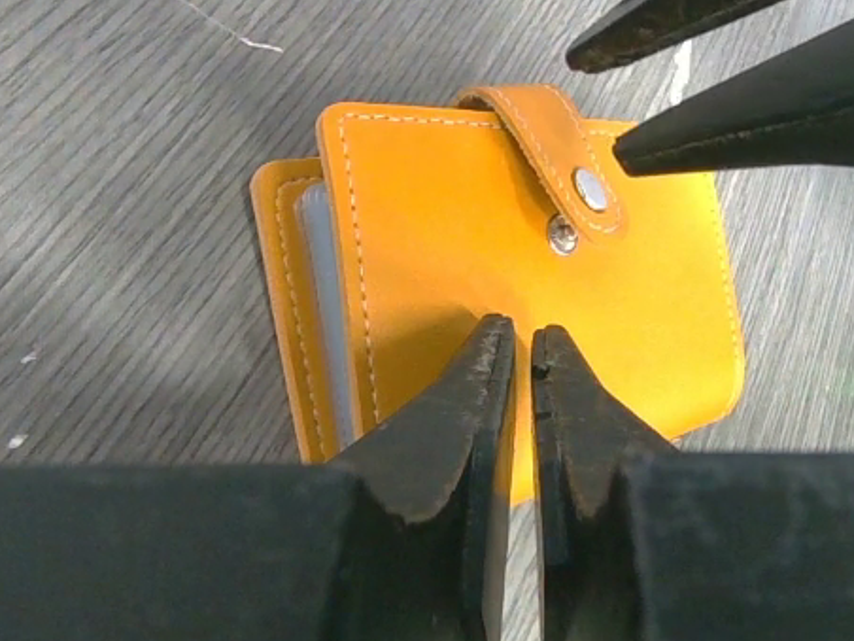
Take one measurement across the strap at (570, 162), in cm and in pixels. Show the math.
Physical span ≈ 3.6 cm
Edge pixels: (500, 88), (622, 217)
Span in the image = √((622 - 500)² + (217 - 88)²) = 178 px
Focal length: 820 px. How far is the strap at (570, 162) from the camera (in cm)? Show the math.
Distance from the camera = focal length · physical span / span in the image = 820 · 3.6 / 178 = 16.6 cm
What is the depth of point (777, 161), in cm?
12.7
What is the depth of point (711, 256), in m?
0.20
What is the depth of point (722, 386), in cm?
19.1
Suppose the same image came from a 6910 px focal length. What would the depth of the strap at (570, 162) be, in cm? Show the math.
Distance from the camera = focal length · physical span / span in the image = 6910 · 3.6 / 178 = 139.8 cm
